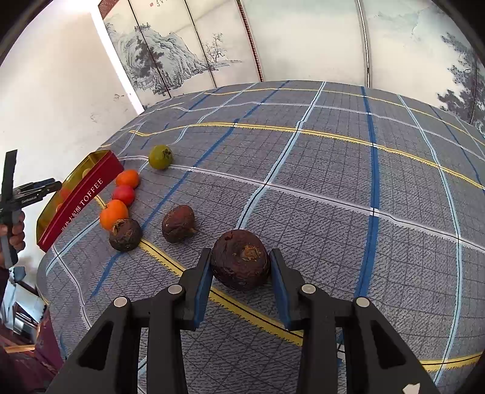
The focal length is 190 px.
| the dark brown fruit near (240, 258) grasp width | 34 mm. |
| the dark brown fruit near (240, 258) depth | 102 mm. |
